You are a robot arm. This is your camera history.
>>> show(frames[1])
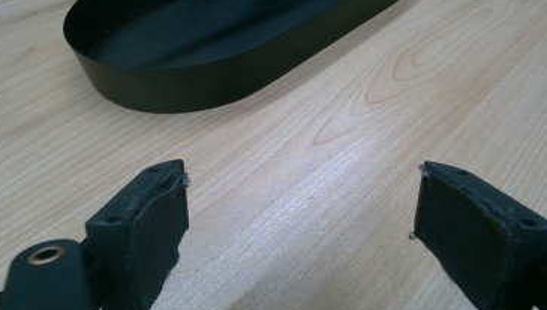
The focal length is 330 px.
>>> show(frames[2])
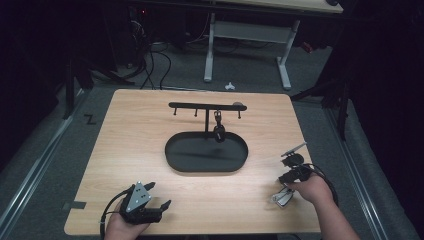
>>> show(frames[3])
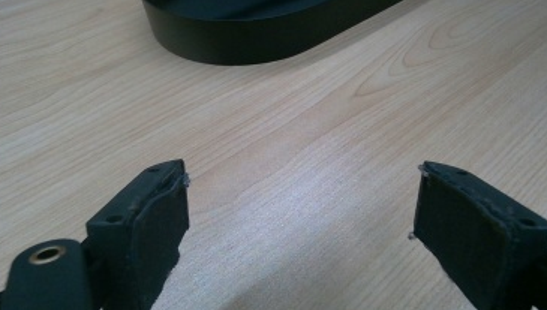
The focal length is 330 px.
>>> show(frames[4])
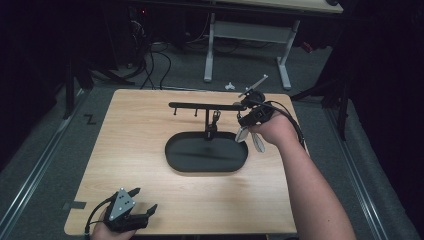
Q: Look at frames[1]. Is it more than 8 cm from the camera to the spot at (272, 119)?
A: yes
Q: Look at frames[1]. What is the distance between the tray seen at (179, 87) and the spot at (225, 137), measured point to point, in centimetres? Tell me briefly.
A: Roughly 3.7 cm.
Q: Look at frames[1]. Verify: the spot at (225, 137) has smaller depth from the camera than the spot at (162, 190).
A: no
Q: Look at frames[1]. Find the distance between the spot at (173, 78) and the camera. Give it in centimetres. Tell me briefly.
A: Looks like 17.4 cm.
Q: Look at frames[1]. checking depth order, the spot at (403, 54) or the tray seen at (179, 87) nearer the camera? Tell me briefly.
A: The tray seen at (179, 87), I think.
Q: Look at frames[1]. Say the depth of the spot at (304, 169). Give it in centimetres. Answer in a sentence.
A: It's roughly 16.1 cm from the lens.
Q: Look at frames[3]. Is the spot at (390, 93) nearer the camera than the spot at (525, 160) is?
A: no
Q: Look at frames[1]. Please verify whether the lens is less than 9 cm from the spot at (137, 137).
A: no
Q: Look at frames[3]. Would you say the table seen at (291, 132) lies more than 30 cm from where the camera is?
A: no
